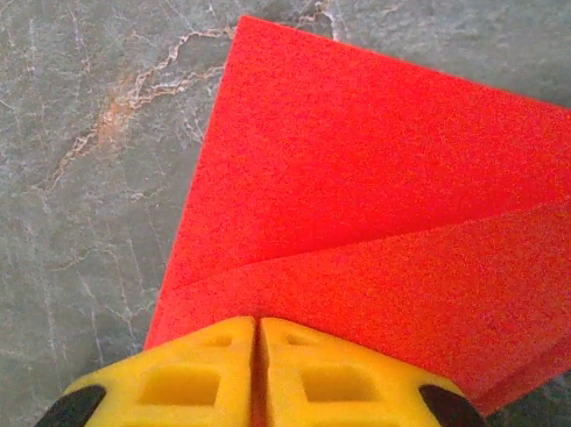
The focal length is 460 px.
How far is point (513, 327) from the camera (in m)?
0.065
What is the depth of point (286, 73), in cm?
8.6
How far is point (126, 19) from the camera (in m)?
0.112
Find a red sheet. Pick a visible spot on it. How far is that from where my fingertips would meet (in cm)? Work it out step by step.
Where the fingertips would meet: pixel (262, 337), depth: about 9.3 cm
Red sheet: pixel (428, 216), depth: about 7.4 cm
Forward = object depth - fingertip depth = 7.4 - 9.3 = -1.9 cm
Right of the fingertips: about 2.7 cm
Down from the fingertips: about -2.7 cm
Distance = sqrt(forward^2 + right^2 + down^2) = sqrt((-1.9)^2 + 2.7^2 + (-2.7)^2) = 4.3 cm
